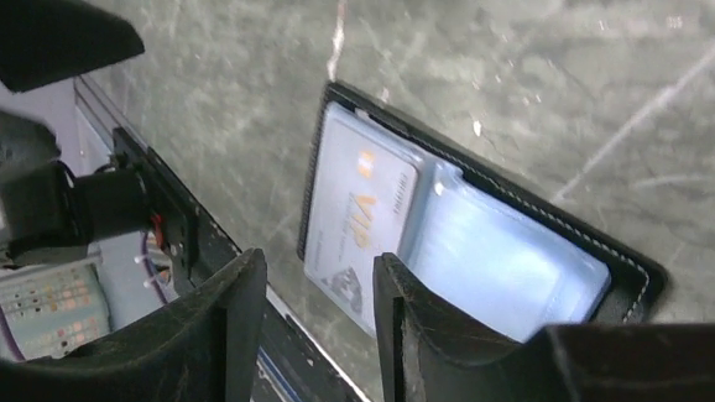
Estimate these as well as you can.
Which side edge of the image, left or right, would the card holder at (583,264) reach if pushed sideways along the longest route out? left
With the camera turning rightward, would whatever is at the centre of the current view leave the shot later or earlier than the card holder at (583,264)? earlier
